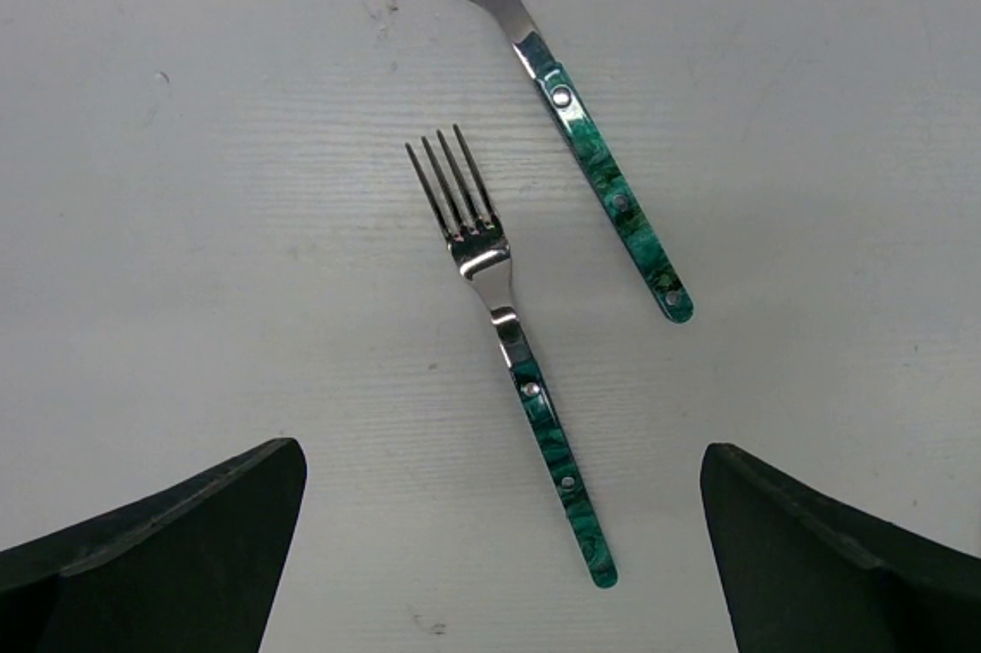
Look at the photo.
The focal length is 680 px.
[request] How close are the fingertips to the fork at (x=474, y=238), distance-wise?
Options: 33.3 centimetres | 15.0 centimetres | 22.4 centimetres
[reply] 15.0 centimetres
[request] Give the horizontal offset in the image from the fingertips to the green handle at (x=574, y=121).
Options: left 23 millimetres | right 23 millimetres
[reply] right 23 millimetres
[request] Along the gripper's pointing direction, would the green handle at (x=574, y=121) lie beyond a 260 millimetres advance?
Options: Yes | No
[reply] No
